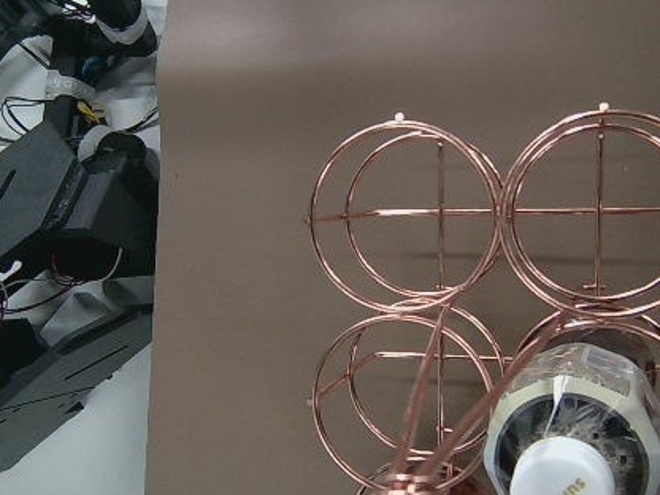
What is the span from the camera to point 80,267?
1.939ft

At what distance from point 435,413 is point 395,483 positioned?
6.67 inches

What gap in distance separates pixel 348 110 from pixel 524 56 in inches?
4.59

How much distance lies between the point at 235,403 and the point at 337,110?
0.21 meters

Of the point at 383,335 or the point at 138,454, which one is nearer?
the point at 383,335

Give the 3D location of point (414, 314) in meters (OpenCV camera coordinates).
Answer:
(0.055, 0.043, 0.473)

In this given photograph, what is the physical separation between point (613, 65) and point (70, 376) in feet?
1.40

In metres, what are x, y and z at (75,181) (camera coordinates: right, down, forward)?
(-0.179, -0.046, 0.524)

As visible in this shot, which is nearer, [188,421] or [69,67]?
[188,421]

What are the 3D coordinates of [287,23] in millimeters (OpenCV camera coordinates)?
(-28, -152, 509)

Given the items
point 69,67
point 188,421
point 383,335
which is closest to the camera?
point 383,335

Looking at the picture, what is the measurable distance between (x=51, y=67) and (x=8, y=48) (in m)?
0.07

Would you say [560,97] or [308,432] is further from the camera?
[308,432]

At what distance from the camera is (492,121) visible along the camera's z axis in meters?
0.47

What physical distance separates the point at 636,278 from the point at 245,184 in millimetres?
260

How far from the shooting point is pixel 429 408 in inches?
18.52

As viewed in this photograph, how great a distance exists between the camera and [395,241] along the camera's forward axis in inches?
18.98

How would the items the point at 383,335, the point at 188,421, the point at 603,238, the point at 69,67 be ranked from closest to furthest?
1. the point at 603,238
2. the point at 383,335
3. the point at 188,421
4. the point at 69,67

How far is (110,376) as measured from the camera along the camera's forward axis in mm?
627

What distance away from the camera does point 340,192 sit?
49.3 cm

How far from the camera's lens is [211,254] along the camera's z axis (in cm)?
51.5

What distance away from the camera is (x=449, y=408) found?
0.47 meters

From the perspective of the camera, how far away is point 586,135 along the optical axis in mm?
454
